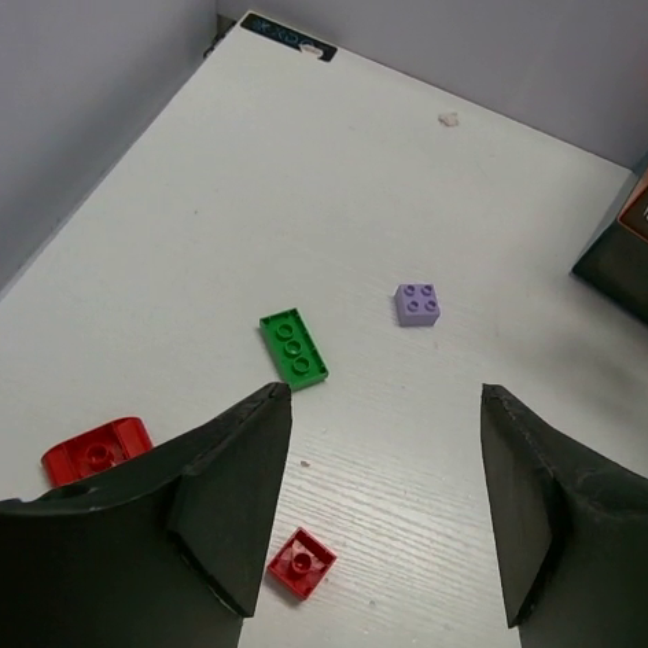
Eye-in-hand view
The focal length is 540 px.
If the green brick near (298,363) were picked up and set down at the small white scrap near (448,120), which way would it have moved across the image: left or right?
Right
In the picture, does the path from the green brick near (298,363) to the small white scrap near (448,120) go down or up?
Up
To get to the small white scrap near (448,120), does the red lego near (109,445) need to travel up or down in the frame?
Up
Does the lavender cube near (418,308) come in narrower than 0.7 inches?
No
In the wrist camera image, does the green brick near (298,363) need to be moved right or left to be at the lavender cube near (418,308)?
Right
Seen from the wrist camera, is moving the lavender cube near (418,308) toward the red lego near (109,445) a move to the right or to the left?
Left
